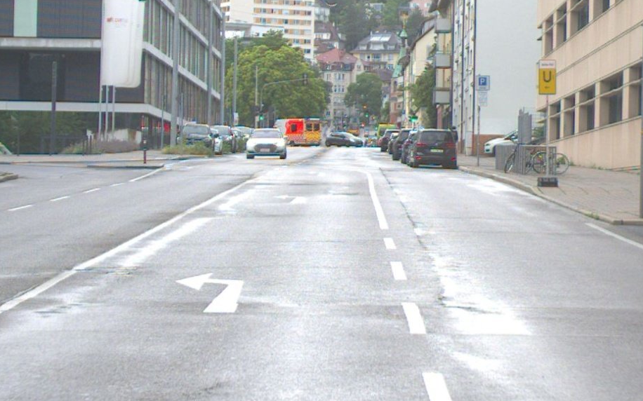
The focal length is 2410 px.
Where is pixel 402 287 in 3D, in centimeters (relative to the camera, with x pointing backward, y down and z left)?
(-2206, 79, -74)

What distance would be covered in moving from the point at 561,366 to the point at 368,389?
1977mm

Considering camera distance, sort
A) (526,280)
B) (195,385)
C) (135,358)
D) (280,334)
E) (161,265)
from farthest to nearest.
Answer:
1. (161,265)
2. (526,280)
3. (280,334)
4. (135,358)
5. (195,385)

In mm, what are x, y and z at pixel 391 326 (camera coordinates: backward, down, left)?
(-18002, 936, -520)

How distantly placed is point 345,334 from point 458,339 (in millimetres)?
816

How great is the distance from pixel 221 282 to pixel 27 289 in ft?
6.54

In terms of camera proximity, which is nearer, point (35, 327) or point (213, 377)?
point (213, 377)

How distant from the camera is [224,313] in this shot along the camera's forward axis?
1919 centimetres

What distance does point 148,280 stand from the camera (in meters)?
22.8

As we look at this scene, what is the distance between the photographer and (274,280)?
23.0 meters

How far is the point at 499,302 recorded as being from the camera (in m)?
20.5

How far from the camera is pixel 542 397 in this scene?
1342cm

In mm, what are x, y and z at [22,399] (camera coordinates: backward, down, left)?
(-13139, 1080, 1627)

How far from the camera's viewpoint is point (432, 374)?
1448 cm

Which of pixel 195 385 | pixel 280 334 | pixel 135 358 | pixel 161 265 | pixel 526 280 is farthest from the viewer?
pixel 161 265

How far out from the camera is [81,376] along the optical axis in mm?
14061

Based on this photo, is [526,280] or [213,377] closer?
[213,377]

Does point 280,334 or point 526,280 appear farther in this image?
point 526,280

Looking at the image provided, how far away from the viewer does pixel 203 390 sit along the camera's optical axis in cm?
1341

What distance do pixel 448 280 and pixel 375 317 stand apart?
4.63 meters

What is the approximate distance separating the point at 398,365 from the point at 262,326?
3.02 m

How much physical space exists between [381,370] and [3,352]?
2484mm

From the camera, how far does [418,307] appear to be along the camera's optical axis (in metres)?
20.0
